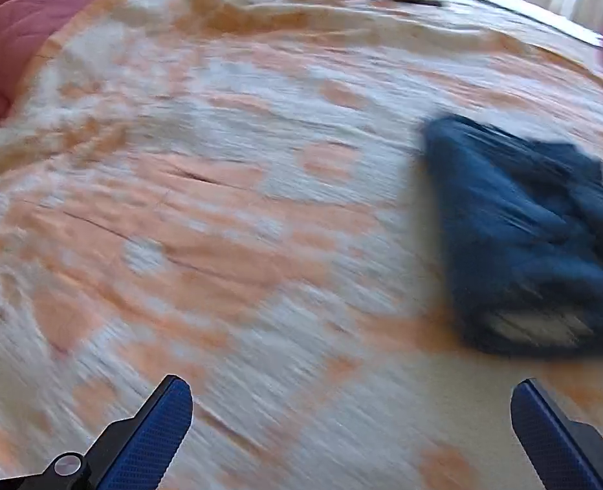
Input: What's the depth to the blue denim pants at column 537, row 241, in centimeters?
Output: About 17.3 centimeters.
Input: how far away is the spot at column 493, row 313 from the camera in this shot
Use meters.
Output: About 0.168 meters from the camera.
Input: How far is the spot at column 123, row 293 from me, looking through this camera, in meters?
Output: I'd say 0.182 meters.
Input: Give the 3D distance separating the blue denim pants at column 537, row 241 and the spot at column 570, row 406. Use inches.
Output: I'd say 3.6 inches.
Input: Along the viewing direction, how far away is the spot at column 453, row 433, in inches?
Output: Close to 5.9 inches.
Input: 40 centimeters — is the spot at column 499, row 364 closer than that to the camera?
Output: yes
